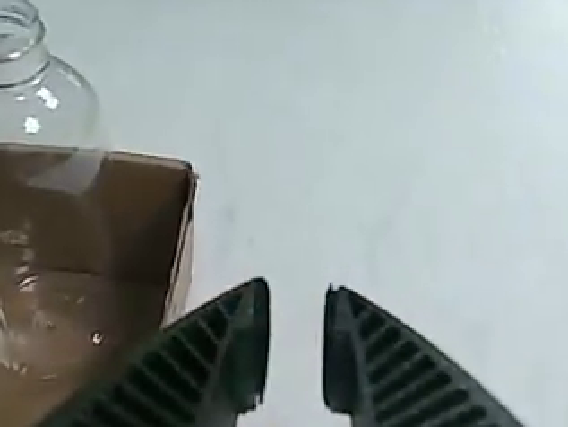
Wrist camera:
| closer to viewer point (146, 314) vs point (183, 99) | point (146, 314) |
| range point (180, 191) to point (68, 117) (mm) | 64 |
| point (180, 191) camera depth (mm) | 245 |
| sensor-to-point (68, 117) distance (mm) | 186 |
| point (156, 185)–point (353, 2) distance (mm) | 247 |
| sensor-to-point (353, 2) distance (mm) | 451 |
